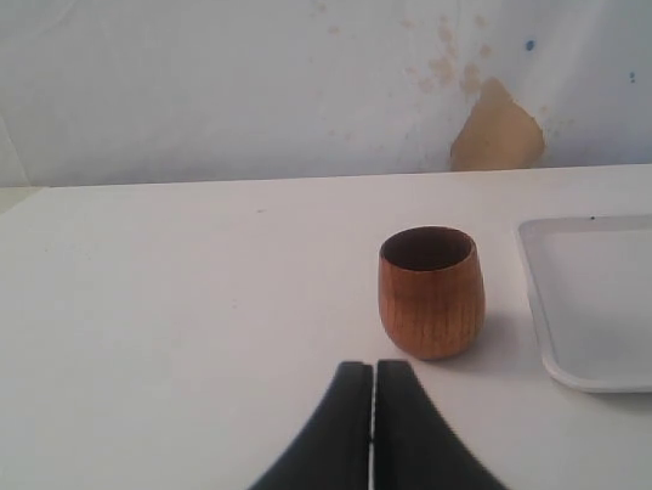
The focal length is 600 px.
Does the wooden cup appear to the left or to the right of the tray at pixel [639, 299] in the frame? left
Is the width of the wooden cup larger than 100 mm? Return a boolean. false
